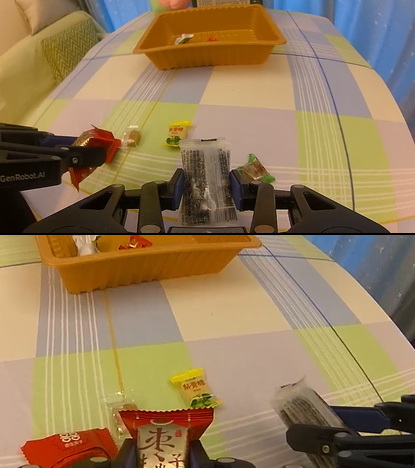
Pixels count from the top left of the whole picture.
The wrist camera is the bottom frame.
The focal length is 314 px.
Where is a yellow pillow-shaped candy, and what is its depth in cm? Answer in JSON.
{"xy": [195, 388], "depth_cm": 26.8}
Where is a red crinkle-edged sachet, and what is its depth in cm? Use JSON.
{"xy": [164, 465], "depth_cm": 13.7}
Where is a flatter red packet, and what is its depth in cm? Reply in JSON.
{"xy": [70, 447], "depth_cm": 19.9}
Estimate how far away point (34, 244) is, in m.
0.408
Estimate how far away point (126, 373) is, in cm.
28.2
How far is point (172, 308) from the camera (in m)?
0.352
